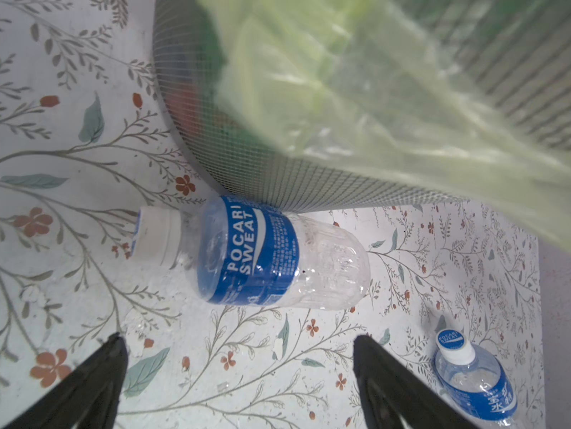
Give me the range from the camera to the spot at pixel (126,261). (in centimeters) 13.8 centimeters.
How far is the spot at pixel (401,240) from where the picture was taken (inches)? 12.6 inches.
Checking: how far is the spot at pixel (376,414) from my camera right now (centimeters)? 8.8 centimeters.
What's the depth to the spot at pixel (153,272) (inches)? 5.8 inches.
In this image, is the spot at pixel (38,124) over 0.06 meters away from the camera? Yes.
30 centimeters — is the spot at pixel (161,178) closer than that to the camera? Yes.
